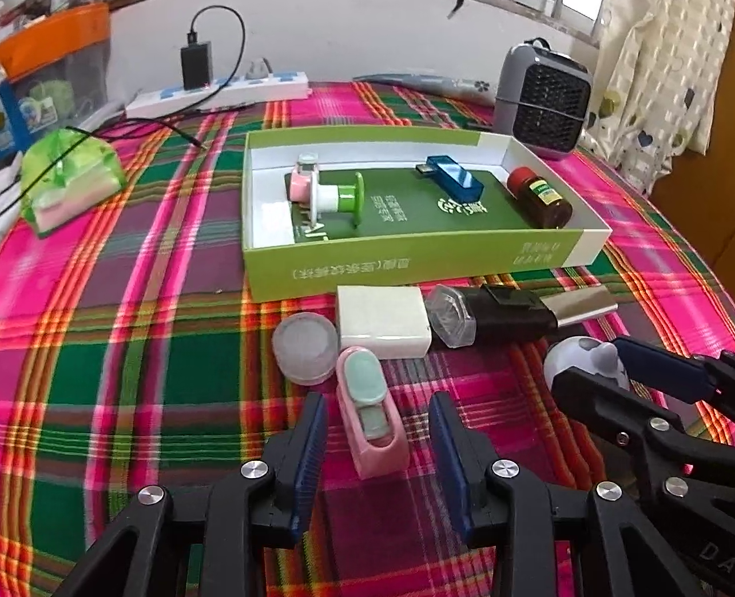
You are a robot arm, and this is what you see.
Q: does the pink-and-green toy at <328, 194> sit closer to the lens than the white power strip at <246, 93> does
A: Yes.
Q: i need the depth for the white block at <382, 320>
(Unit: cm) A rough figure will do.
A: 15 cm.
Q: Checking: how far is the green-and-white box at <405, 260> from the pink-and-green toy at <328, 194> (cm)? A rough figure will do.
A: 6 cm.
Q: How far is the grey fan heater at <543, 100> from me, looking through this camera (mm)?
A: 304 mm.
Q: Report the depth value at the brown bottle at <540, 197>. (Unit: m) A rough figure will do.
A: 0.23 m.
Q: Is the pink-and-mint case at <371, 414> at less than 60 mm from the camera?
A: No.
